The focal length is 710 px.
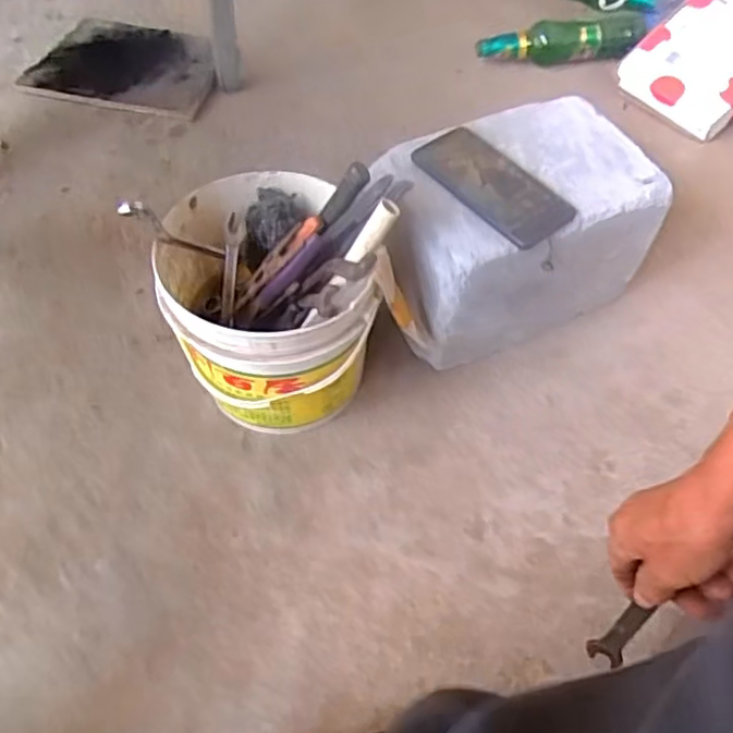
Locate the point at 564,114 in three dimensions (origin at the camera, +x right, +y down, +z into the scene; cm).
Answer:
(22.3, -28.3, 78.7)

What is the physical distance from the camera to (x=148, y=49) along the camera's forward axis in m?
1.057

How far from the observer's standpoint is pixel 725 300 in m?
0.856

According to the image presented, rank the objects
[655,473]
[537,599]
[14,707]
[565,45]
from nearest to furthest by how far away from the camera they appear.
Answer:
[14,707]
[537,599]
[655,473]
[565,45]

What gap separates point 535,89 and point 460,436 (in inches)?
27.30

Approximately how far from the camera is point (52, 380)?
2.513ft

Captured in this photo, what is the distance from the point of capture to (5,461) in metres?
0.709

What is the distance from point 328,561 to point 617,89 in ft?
2.856

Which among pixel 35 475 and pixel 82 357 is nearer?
pixel 35 475

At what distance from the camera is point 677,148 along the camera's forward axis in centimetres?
101.1

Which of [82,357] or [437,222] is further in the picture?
[82,357]

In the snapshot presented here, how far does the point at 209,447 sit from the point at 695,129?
83.7 centimetres

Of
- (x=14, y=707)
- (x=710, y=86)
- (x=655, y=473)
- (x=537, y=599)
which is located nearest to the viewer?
(x=14, y=707)

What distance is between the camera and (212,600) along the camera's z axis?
0.651m

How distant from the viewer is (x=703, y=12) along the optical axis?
105.2cm

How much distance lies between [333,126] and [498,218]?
0.431m

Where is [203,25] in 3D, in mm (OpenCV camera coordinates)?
(-274, -573, 1180)

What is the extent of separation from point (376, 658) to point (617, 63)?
98.8 cm

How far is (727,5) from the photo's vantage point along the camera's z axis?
1038 mm

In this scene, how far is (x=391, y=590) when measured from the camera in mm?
659

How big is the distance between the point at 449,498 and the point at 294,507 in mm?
154

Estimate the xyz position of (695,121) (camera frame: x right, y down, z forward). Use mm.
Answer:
(485, -362, 1028)

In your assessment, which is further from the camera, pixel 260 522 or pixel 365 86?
pixel 365 86
